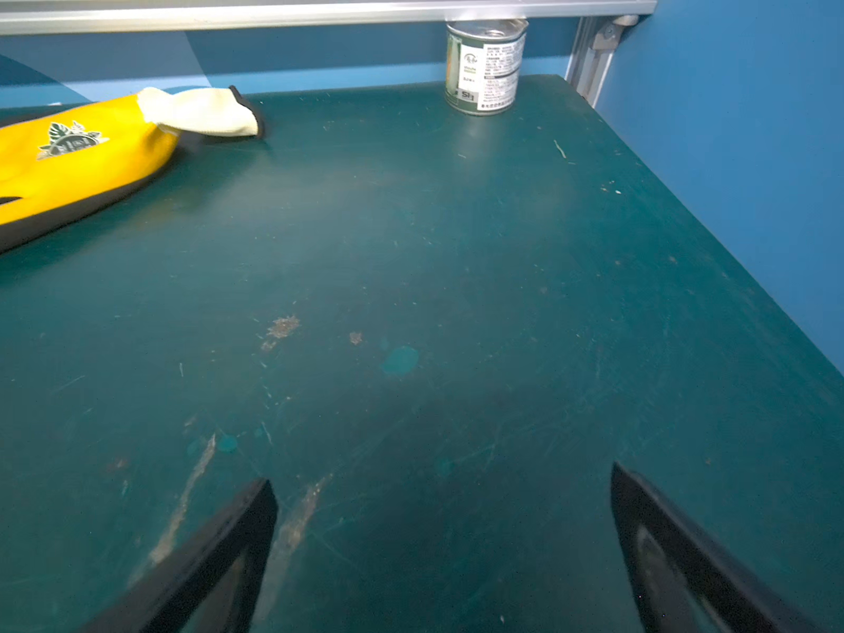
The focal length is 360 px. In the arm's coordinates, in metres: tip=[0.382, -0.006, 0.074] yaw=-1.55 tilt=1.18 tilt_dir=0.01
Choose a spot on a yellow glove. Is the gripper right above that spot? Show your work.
Yellow glove: pixel (18, 179)
Where the gripper would land: (428, 548)
Offset right in the picture: about -0.272 m
Offset up in the picture: about 0.179 m
Picture right, in the arm's axes = (cos(yaw), sin(yaw)) = (cos(-1.55), sin(-1.55)) = (0.021, -1.000)
Picture up, in the arm's axes = (-sin(yaw), cos(yaw)) = (1.000, 0.021)
Move = offset right * picture right + offset up * picture up = -0.272 * (0.021, -1.000) + 0.179 * (1.000, 0.021) = (0.173, 0.276) m
Target = tip + move = (0.382, -0.006) + (0.173, 0.276) = (0.555, 0.270) m
Length of the move = sqrt(0.173^2 + 0.276^2) = 0.326 m
Lined up (within 0.02 m)? 0.326 >= 0.02, so no
